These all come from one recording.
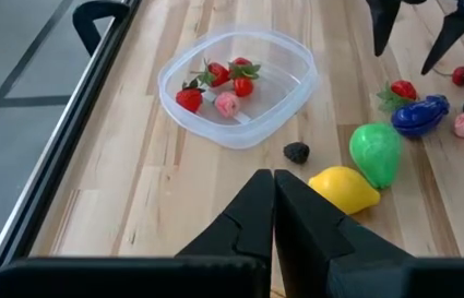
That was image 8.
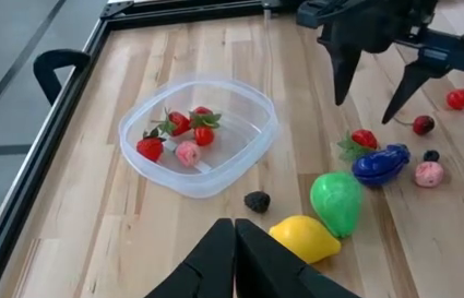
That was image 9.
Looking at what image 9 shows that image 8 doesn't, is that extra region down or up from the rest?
Up.
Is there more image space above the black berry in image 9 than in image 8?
Yes.
